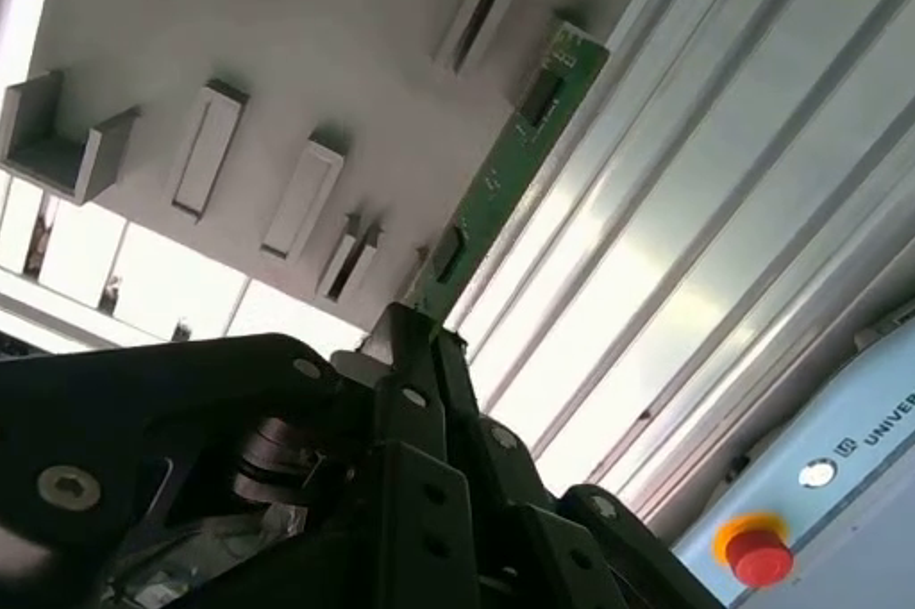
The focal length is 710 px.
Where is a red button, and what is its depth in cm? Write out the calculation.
Pixel: (758, 558)
Endpoints: (746, 530), (773, 584)
Span in the image = √((773 - 746)² + (584 - 530)²) = 60 px
True span ≈ 3.1 cm
Depth = focal length · true span / span in the image = 710 · 3.1 / 60 = 36.7 cm
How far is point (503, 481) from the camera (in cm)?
11.7
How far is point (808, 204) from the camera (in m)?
0.317
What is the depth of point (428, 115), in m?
0.297
